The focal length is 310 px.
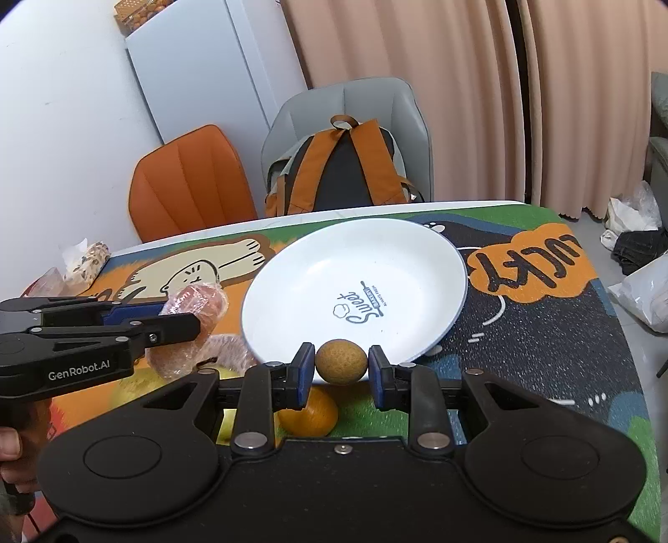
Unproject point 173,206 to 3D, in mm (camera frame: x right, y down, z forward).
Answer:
(-641, -260, 1031)

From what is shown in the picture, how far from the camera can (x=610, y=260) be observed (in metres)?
1.11

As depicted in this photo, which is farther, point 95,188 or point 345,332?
point 95,188

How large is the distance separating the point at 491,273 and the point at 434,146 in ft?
4.13

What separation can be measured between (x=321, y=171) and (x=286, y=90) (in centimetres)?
60.7

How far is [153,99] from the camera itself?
0.93m

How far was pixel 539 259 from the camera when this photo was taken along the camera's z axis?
0.29m

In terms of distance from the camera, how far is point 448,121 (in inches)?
49.67

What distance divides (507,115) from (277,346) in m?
1.45

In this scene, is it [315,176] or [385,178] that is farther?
[315,176]

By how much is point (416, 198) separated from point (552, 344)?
51.3 cm

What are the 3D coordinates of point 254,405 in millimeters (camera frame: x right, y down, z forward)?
(-23, 33, 72)

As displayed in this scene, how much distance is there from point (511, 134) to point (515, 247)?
1246mm

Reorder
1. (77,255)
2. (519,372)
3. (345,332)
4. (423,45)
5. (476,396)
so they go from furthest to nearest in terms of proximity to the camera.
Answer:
(423,45)
(77,255)
(345,332)
(519,372)
(476,396)

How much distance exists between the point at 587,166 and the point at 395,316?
1.65 meters

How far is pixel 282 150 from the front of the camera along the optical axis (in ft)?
2.63

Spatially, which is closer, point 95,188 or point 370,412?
point 370,412

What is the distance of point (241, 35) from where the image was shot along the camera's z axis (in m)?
0.77

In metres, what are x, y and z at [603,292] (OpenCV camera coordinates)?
(0.260, 0.017, 0.229)

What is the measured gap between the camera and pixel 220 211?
3.499 ft

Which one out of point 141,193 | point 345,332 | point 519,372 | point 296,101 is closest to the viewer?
point 519,372

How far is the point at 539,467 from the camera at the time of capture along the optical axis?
0.137 feet

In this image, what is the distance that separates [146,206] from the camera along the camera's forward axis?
0.97 metres
